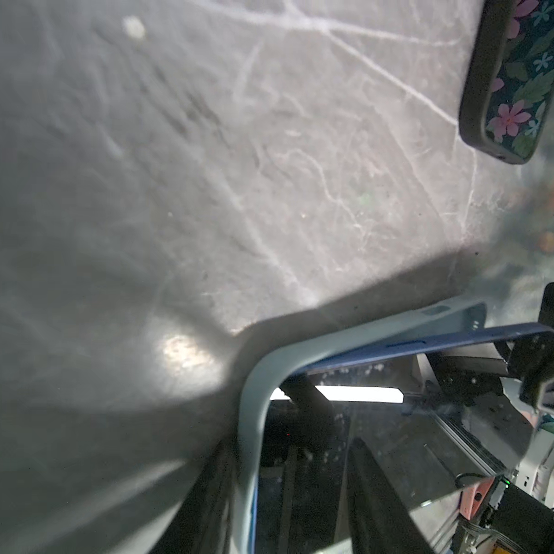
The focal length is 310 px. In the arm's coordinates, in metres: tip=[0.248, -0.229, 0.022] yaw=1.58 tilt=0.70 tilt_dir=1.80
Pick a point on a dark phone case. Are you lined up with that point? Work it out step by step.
Dark phone case: pixel (517, 66)
Going straight down, the gripper lands at: (292, 459)
Gap right in the image: about 0.129 m
Gap up in the image: about 0.119 m
Image right, in the arm's axes = (cos(yaw), sin(yaw)) = (cos(1.58), sin(1.58)) = (-0.009, 1.000)
Image up, in the arm's axes = (-sin(yaw), cos(yaw)) = (-1.000, -0.009)
Move = gap right * image right + gap up * image up = 0.129 * (-0.009, 1.000) + 0.119 * (-1.000, -0.009) = (-0.120, 0.128) m
New position = tip + move = (0.248, -0.229) + (-0.120, 0.128) = (0.128, -0.101) m
Length of the move = sqrt((-0.120)^2 + 0.128^2) = 0.175 m
Lined up (within 0.02 m)? 0.175 >= 0.02, so no
